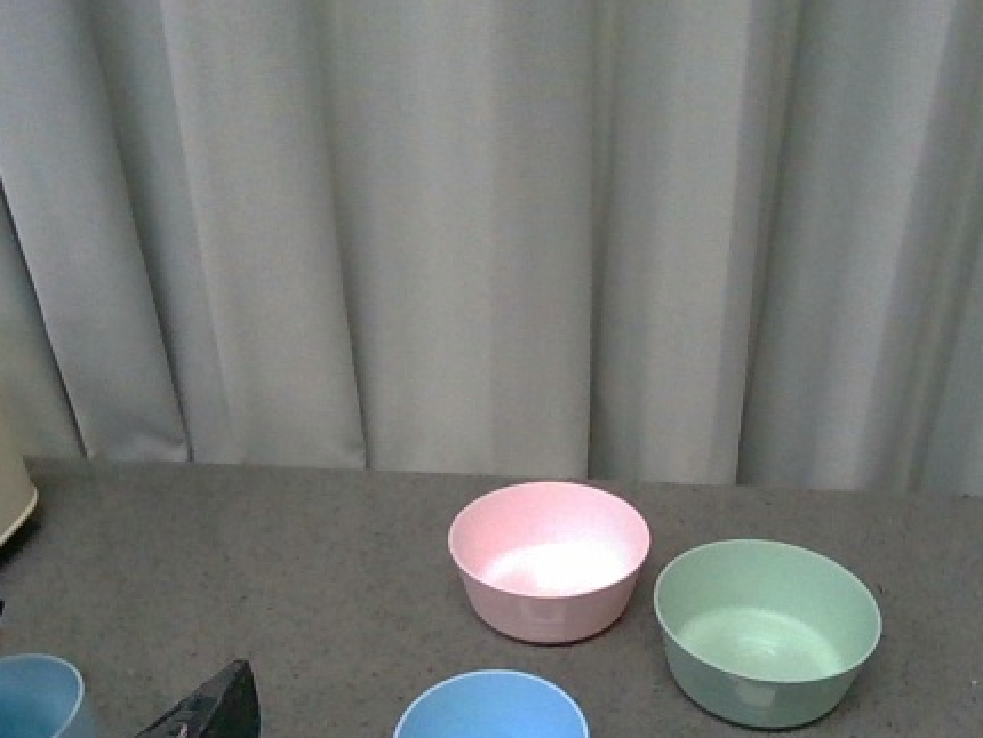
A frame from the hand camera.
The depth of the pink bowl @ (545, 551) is 0.605 m.
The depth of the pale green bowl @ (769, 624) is 0.540 m.
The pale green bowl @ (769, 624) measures 0.115 m across.
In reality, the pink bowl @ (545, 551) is 0.114 m wide.
